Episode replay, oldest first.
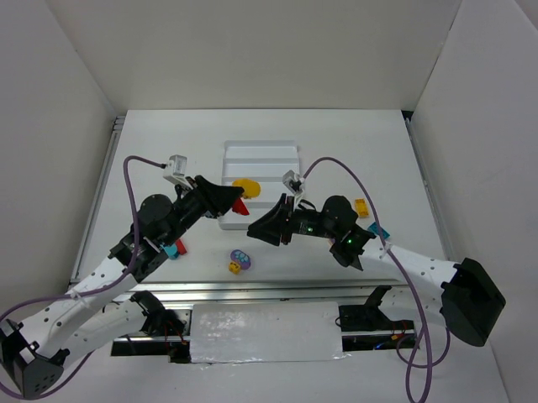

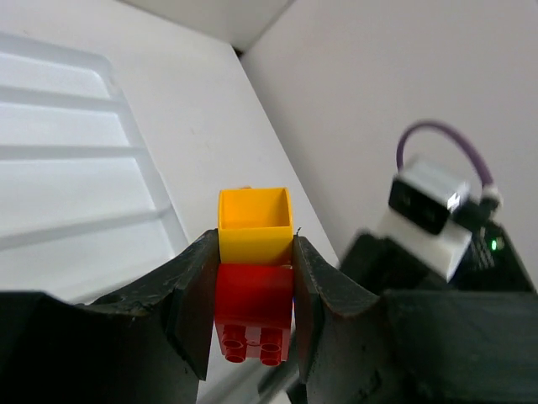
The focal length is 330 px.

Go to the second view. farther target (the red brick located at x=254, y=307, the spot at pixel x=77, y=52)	The spot at pixel x=77, y=52.
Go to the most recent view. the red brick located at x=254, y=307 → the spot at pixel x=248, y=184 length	55.0 centimetres.
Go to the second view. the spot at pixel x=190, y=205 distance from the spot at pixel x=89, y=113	19.9 centimetres.
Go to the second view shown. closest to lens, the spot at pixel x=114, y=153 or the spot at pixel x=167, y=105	The spot at pixel x=114, y=153.
